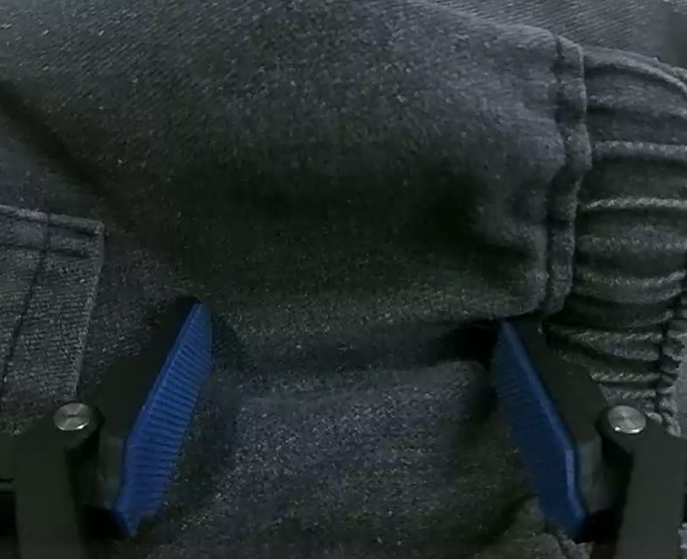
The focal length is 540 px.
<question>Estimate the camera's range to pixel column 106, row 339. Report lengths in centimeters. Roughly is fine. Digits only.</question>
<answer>11</answer>
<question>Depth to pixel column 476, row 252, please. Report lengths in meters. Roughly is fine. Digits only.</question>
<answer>0.11</answer>
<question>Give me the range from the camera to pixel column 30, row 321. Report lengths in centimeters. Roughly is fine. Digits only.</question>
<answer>10</answer>
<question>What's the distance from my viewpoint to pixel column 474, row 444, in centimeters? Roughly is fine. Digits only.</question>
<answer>11</answer>
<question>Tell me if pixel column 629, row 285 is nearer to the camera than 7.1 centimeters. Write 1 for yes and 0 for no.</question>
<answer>0</answer>
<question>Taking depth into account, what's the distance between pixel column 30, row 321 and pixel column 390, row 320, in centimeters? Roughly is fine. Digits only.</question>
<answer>8</answer>
